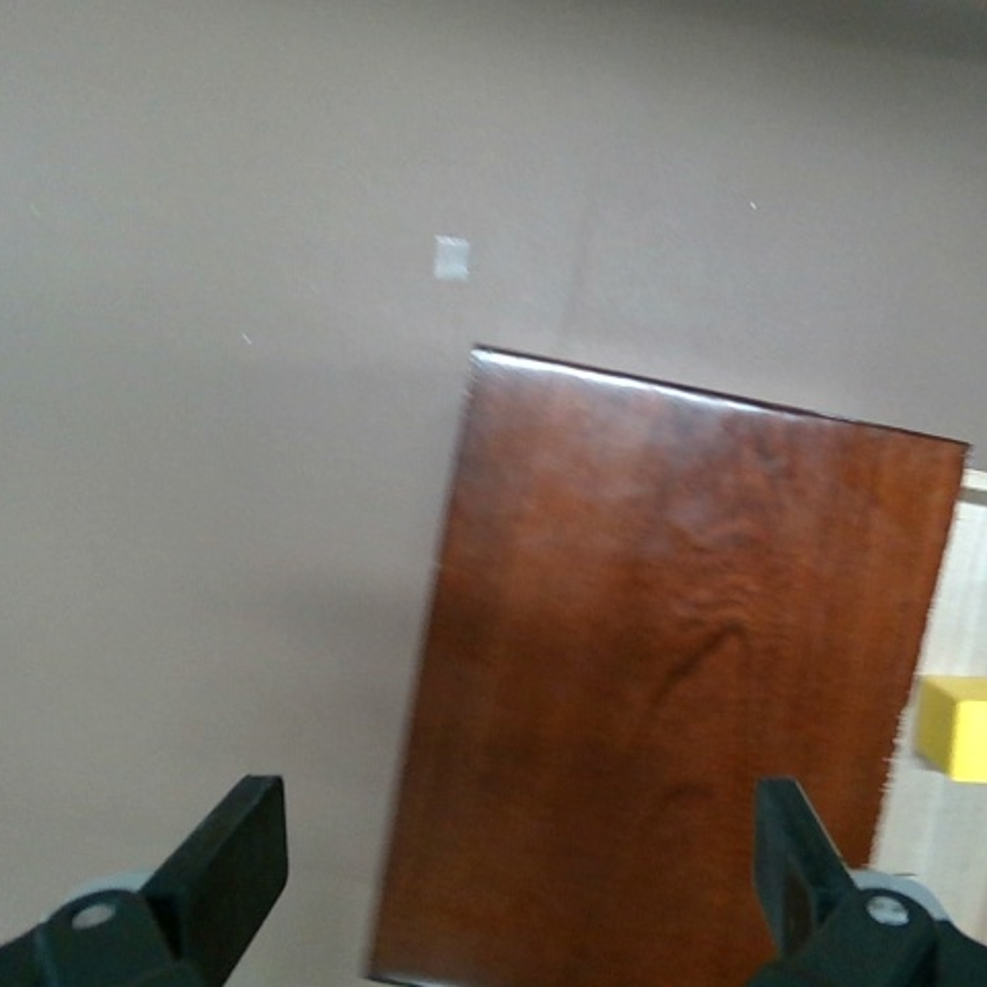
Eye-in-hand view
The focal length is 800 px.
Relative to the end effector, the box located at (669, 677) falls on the right.
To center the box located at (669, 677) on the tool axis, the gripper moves 6.0cm to the right and 4.9cm down.
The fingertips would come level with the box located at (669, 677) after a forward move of 24.2cm.
